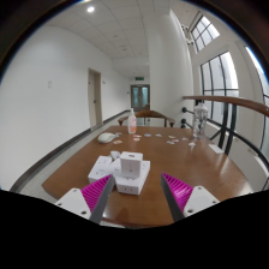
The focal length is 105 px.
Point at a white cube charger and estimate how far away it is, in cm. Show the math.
Pixel: (131, 161)
Opposite edges: (121, 164), (141, 164)
Size in the image = 141 − 121 = 20 px
True size ≈ 4.0 cm
Distance from the camera = focal length × true size ÷ size in the image = 105 × 4.0 ÷ 20 = 21.0 cm
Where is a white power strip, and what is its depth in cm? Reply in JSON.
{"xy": [121, 179], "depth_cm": 22.0}
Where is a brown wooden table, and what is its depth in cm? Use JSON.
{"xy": [144, 207], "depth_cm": 17.4}
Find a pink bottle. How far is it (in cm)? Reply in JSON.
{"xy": [132, 124], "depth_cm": 59.4}
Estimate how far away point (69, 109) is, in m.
2.168
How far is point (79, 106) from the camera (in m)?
2.594
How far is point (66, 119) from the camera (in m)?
2.114
